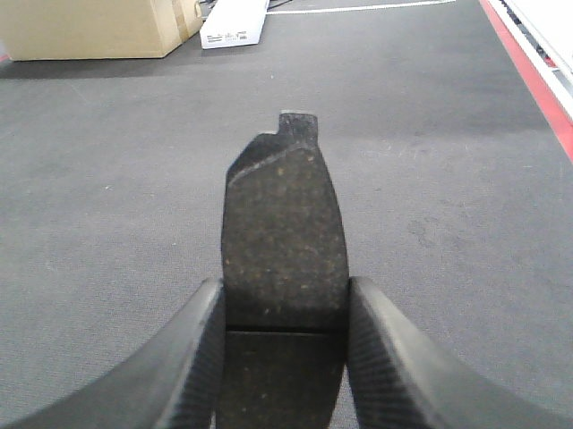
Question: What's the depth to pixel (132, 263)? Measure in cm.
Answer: Around 49.6 centimetres.

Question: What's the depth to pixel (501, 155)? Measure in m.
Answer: Around 0.589 metres.

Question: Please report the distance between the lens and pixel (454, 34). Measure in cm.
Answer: Around 97.8 centimetres.

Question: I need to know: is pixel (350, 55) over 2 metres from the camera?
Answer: No.

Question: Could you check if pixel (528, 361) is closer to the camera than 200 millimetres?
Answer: No.

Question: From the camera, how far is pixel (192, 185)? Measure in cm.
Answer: Around 61.1 centimetres.

